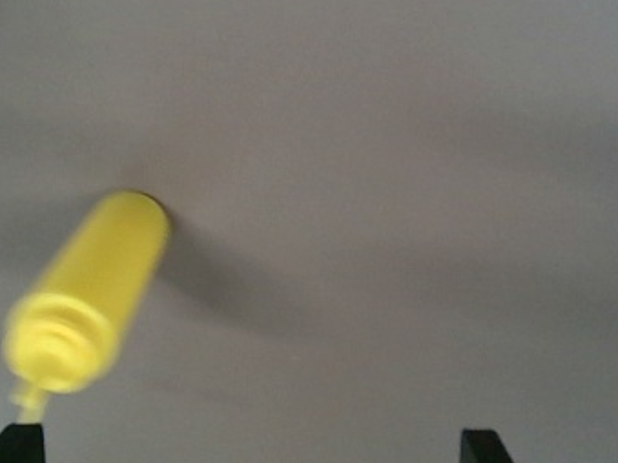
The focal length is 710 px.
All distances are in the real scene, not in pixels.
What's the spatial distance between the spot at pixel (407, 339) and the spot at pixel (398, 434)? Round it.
8cm
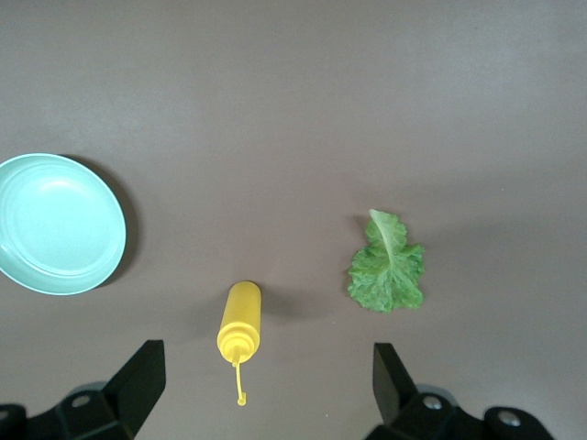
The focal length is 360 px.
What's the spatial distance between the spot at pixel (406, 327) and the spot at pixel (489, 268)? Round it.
15cm
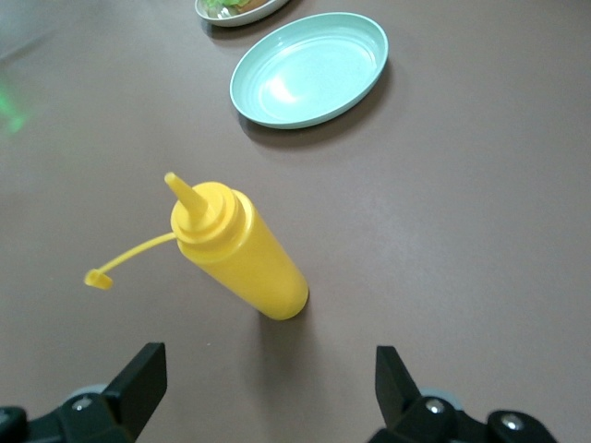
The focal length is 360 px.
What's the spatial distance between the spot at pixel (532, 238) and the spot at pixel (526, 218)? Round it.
2cm
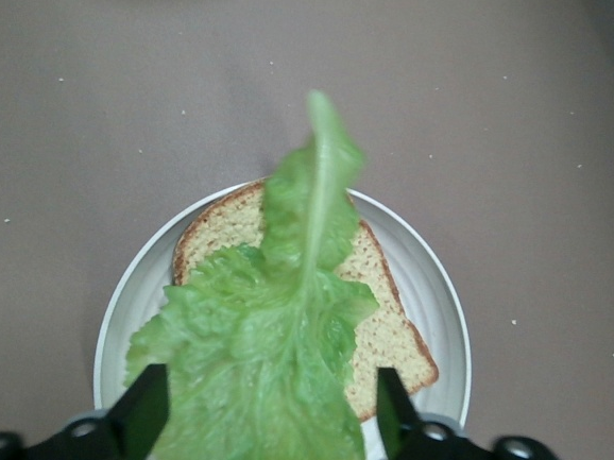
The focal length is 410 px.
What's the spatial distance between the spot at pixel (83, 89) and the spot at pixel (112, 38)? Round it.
4cm
